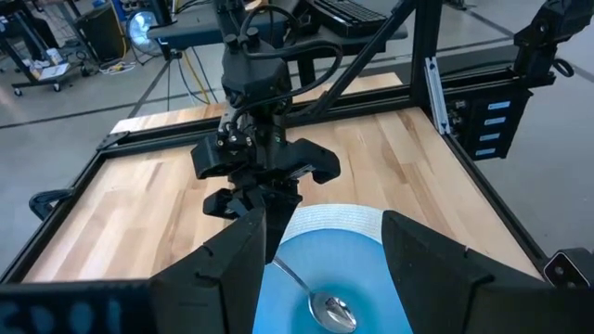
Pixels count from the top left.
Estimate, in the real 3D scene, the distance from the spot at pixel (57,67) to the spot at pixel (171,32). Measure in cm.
439.4 cm
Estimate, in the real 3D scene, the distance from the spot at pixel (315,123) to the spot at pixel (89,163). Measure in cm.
51.9 cm
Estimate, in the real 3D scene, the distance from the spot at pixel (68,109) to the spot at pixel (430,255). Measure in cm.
417.1 cm
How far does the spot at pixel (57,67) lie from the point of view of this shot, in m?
4.134 m
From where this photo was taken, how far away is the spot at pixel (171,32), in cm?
100.8 cm
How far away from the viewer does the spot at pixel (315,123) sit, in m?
0.677 m
